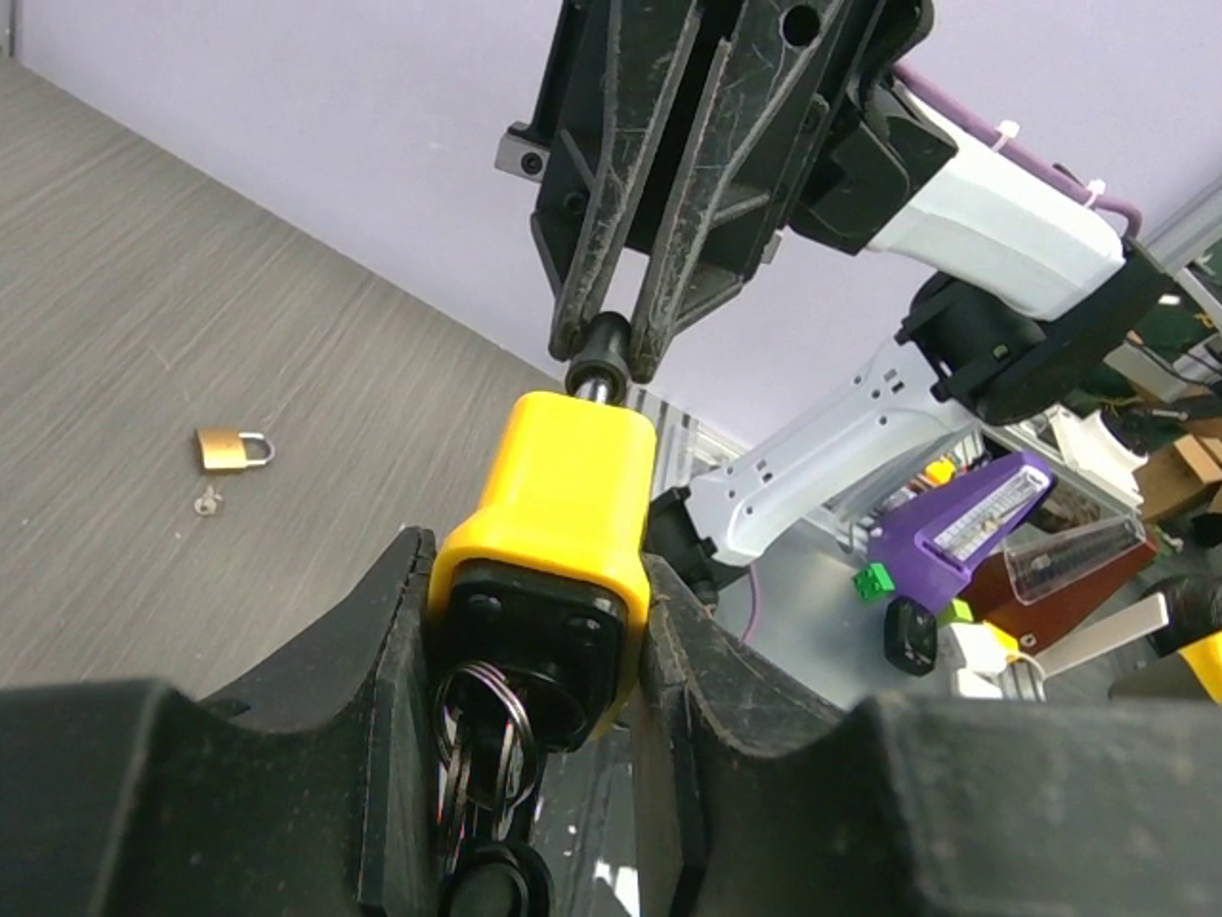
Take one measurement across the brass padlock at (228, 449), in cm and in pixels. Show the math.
Real size ~ 5.5 cm
Endpoints: (201, 449), (273, 449)
Size in pixels = 273 - 201 = 72 px
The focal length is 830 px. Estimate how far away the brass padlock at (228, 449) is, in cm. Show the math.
Distance from the camera = focal length * real size / size in pixels = 830 * 5.5 / 72 = 63.4 cm
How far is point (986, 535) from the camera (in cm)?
87.9
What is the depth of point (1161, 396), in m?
0.923
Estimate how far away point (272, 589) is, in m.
0.584
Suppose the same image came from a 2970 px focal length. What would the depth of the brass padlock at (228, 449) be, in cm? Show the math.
Distance from the camera = focal length * real size / size in pixels = 2970 * 5.5 / 72 = 226.9 cm
